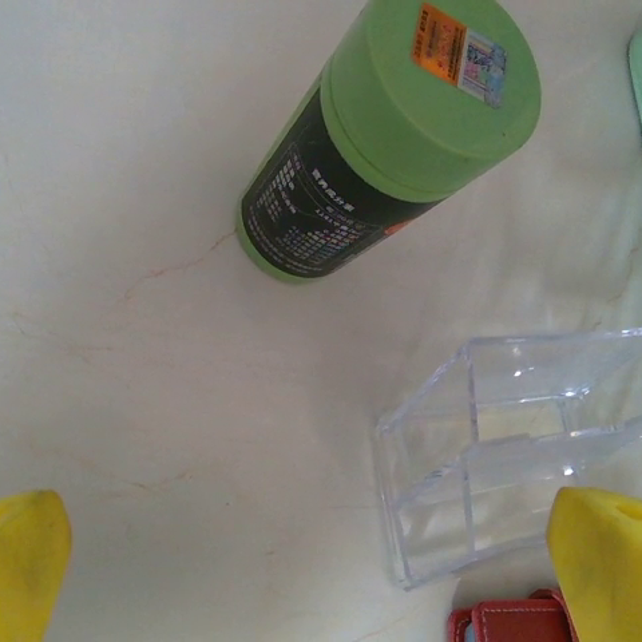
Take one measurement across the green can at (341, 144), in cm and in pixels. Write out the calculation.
Physical size ~ 10.3 cm
Opposite edges: (241, 213), (516, 25)
Apparent size = sqrt((516 - 241)**2 + (213 - 25)**2) = 333 px
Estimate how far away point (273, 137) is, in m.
0.220
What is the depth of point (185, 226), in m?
0.197
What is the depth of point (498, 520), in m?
0.224
